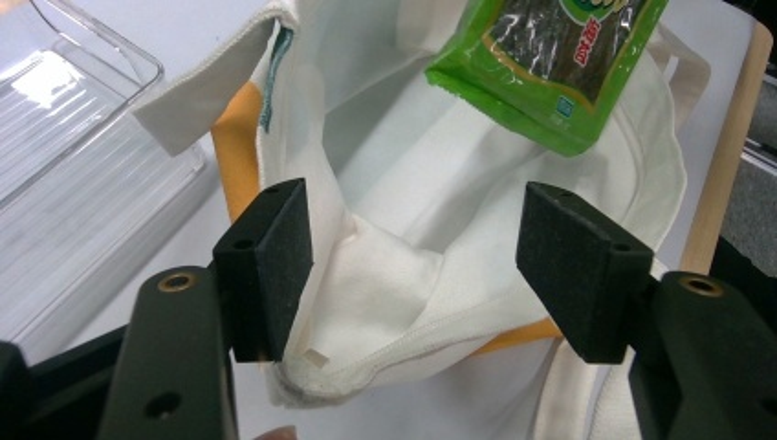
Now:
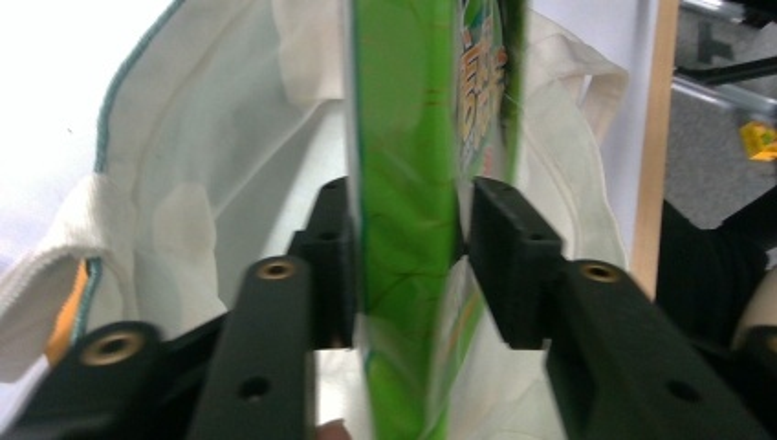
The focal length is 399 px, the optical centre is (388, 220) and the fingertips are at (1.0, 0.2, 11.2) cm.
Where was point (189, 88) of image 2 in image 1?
out of view
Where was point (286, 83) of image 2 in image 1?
[399, 28]
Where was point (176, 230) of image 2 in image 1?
[305, 92]
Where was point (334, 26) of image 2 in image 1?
out of view
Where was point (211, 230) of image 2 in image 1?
[322, 114]
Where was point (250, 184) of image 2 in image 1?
[352, 101]
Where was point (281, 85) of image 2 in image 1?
[394, 29]
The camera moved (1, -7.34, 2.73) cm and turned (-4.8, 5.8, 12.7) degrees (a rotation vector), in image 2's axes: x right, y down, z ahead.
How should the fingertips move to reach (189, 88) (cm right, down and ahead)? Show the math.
Match in image 1: out of view, so can't triangulate
Estimated depth ≈ 16.1 cm
Right of the camera = (x − centre x) × depth ÷ focal length = (189 − 388) × 16.1 ÷ 399 = -8.0 cm
Down from the camera = (y − centre y) × depth ÷ focal length = (88 − 220) × 16.1 ÷ 399 = -5.3 cm
Offset = (right, down, depth) − fingertips = (-8.0, -5.3, 16.1) − (1.0, 0.2, 11.2) = (-9.0, -5.5, 4.9) cm
Would the fingertips close on that exact spot? no
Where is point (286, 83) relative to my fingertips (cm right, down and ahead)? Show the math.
Match in image 1: (399, 28)
Lens distortion: small
Without the rotation = (399, 28) rotated by (4.8, -5.8, -12.7) degrees = (310, -9)
Shift in y = -9 − 83 = -92 px
Pixels from centre = -9 − 220 = -229 px
Depth = (focal length × move down − pixels from centre × move ahead) ÷ shift = (399 × (-7.34) − (-229) × 2.73) ÷ (-92) = (-2928.66 − (-625.17)) ÷ (-92) = -2303.49 ÷ (-92) = 25.0 cm
Right of the camera = (x − centre x) × depth ÷ focal length = (286 − 388) × 25.0 ÷ 399 = -6.4 cm
Down from the camera = (y − centre y) × depth ÷ focal length = (83 − 220) × 25.0 ÷ 399 = -8.6 cm
Offset = (right, down, depth) − fingertips = (-6.4, -8.6, 25.0) − (1.0, 0.2, 11.2) = (-7.4, -8.8, 13.8) cm
Would the fingertips close on that exact spot? no
